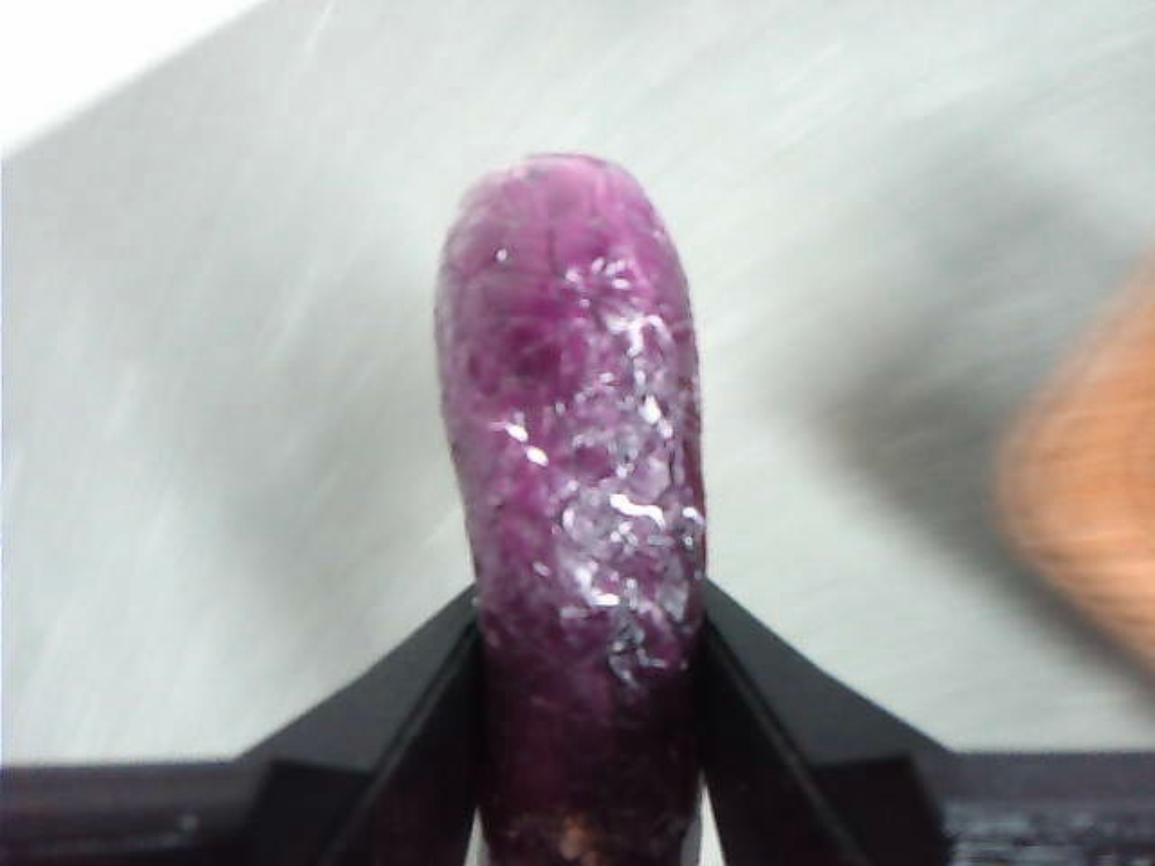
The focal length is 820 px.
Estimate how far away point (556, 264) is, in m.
0.09
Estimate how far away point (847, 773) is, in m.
0.07
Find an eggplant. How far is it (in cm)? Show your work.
Position in the image: (578, 489)
Opposite edges: (466, 523), (703, 501)
Size in pixels = sqrt((703 - 466)^2 + (523 - 501)^2) = 238 px
Actual size: about 2.9 cm
Distance = focal length * actual size / size in pixels = 820 * 2.9 / 238 = 10.0 cm
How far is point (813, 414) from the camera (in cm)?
41.7
